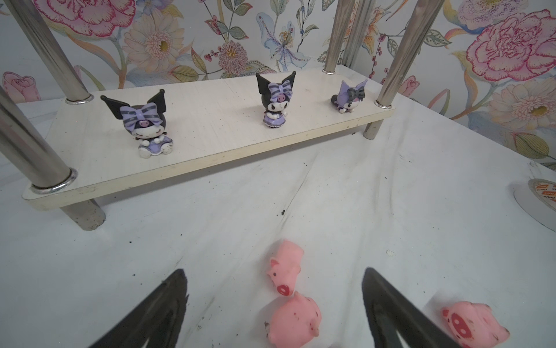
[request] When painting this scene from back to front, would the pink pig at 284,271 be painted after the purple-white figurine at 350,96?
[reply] yes
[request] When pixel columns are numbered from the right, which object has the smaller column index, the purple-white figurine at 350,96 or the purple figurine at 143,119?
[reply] the purple-white figurine
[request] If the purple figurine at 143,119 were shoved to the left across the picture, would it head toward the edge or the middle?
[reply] the edge
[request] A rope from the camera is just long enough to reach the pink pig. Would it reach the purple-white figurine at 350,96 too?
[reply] no
